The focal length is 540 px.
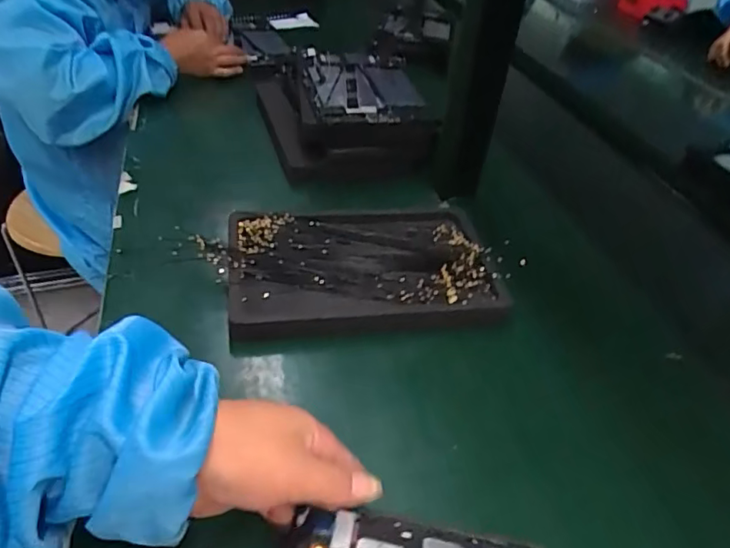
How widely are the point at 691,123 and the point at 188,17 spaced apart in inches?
38.69

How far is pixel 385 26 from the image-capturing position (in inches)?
36.95

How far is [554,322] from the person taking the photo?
1.539 feet

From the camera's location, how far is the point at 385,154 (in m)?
0.610

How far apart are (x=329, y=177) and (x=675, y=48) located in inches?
39.76

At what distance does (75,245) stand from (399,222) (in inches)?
28.96

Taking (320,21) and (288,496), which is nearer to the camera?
(288,496)

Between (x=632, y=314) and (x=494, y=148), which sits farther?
(x=494, y=148)

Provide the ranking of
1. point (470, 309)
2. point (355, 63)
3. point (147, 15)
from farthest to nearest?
point (147, 15)
point (355, 63)
point (470, 309)

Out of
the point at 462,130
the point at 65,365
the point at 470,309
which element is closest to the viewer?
the point at 65,365

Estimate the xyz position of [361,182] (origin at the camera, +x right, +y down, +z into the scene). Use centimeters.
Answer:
(-0.4, -10.6, 62.8)

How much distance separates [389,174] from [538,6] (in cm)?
112.1

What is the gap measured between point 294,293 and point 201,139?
50.8 cm

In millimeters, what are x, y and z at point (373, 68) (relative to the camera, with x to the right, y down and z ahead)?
(11, -266, 701)

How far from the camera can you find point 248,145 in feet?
2.968

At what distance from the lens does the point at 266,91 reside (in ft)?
2.593

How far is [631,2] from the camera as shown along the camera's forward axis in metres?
1.176

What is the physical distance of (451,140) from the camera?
596 millimetres

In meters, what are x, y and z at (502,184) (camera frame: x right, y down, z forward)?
(0.166, -0.108, 0.648)

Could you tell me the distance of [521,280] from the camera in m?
0.494

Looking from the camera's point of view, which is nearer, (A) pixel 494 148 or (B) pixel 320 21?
(A) pixel 494 148

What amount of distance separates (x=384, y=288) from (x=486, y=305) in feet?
0.297

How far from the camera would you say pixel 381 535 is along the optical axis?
1.026ft
